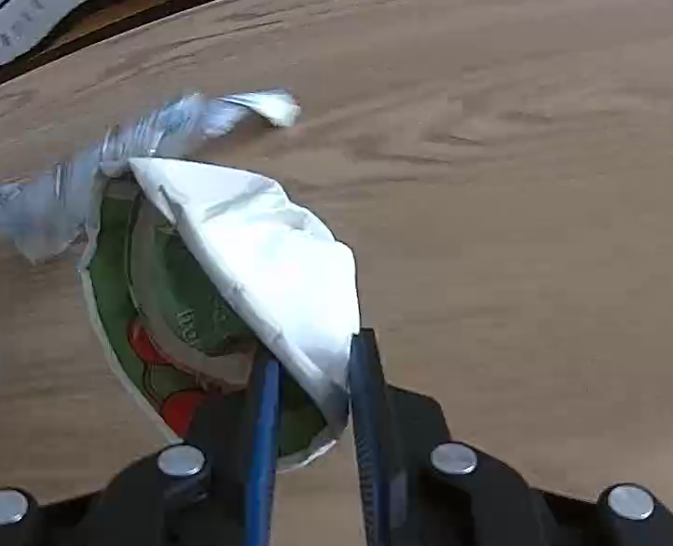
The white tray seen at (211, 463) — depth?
I can't spot any white tray.
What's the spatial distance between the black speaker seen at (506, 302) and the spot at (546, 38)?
This photo doesn't show any black speaker.
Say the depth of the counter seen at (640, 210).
20.6 cm
